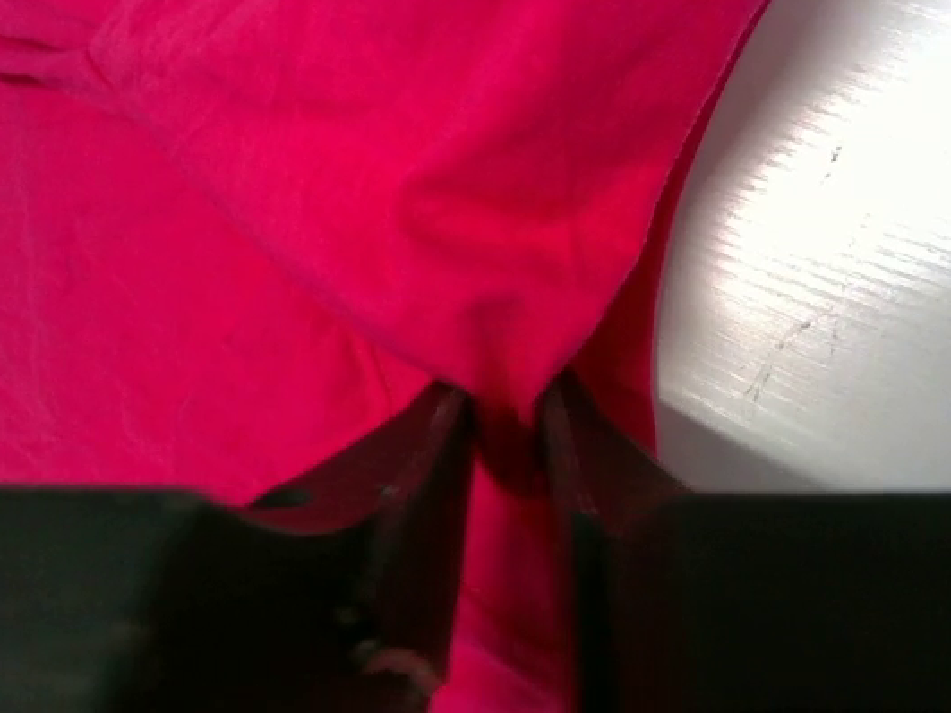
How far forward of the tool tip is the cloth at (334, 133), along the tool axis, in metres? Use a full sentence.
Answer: Only counting the approach direction, the cloth is forward of the fingertip plane by 0.045 m.
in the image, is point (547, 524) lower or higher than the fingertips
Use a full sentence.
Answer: Point (547, 524) is lower in the image.
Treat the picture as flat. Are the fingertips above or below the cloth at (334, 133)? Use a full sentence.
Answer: The fingertips appear below the cloth at (334, 133) in the picture.
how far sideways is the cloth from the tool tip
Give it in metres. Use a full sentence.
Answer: For the fingers to line up with the cloth, the hand should shift 0.040 m left.
